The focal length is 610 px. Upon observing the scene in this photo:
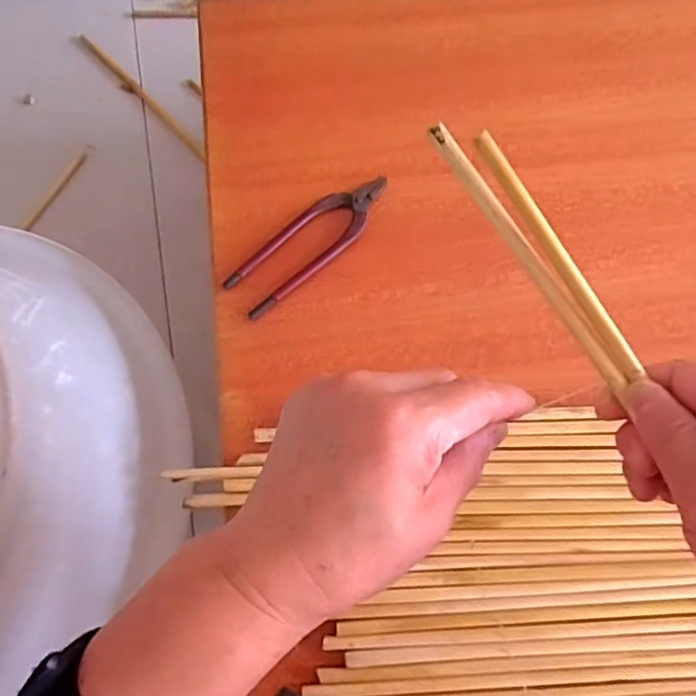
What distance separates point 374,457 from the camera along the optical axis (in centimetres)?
20.2

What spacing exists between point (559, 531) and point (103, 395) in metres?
0.340

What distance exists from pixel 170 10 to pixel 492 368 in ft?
2.417

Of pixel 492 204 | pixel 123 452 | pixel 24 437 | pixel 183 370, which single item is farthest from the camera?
pixel 183 370

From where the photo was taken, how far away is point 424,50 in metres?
0.540

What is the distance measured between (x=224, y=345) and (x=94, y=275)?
0.180m

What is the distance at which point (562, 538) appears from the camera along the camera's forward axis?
0.418 metres

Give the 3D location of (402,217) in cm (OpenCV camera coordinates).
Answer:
(4.4, -10.5, 48.8)

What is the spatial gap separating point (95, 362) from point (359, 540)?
1.058 ft

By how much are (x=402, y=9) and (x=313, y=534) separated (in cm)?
51.4

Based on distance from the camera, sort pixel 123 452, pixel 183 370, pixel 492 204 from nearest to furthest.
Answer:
pixel 492 204 → pixel 123 452 → pixel 183 370

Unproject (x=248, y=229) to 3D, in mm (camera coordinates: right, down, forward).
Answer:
(-80, -95, 488)

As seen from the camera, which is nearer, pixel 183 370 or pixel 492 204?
pixel 492 204

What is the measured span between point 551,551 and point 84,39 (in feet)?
2.845

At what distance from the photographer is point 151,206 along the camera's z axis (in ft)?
2.510

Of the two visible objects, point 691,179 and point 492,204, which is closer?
point 492,204

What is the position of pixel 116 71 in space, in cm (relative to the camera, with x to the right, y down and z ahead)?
(-31.4, -37.6, 82.5)

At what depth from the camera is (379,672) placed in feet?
1.294

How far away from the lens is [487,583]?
1.341ft

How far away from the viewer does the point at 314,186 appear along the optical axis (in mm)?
502

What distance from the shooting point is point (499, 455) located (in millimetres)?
431

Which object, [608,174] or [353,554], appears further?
[608,174]

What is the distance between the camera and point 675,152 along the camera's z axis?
511 mm
